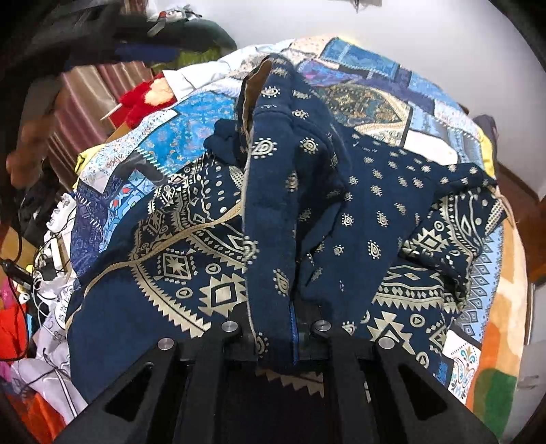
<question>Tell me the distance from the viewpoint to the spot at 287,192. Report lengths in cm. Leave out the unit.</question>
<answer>8.7</answer>
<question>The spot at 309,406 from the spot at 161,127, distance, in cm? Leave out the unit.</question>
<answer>49.9</answer>
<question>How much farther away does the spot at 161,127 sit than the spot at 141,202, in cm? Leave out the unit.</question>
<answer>6.1</answer>
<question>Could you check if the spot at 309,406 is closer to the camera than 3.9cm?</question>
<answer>nope</answer>
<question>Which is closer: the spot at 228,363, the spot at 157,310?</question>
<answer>spot at 228,363</answer>
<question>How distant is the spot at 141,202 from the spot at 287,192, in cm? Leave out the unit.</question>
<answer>32.4</answer>
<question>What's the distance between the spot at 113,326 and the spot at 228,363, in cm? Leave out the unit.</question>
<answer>11.4</answer>
